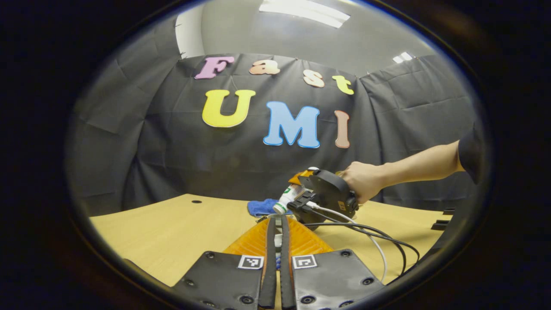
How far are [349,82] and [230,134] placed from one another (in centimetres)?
127.7

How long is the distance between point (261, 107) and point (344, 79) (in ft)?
3.13

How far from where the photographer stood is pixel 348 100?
104.1 centimetres

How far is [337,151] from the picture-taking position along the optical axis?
96.1 centimetres

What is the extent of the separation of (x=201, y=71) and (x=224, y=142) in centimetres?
79.6

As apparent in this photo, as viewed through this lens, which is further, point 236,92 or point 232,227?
point 236,92

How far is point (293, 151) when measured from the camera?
0.89 m

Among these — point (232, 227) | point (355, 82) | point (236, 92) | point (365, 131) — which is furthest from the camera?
point (355, 82)

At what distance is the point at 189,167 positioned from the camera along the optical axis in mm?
763

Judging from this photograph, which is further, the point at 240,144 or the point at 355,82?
the point at 355,82

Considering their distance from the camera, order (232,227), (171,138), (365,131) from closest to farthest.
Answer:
(232,227) < (171,138) < (365,131)

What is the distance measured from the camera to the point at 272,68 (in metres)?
0.97

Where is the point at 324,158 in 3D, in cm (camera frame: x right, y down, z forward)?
(31.5, 0.3, 93.3)

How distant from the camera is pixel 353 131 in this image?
1.01m

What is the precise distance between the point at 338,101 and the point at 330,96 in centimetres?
8.7

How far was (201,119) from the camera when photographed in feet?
2.59

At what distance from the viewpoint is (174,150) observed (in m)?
0.74

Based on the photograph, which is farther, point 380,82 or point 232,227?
point 380,82

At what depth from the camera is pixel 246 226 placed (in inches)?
17.64

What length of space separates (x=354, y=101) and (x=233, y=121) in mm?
1068

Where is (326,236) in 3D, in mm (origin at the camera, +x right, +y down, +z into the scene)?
(154, 292, 367)

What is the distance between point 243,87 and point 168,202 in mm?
989

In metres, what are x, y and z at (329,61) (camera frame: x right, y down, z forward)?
(0.589, -1.274, 1.150)
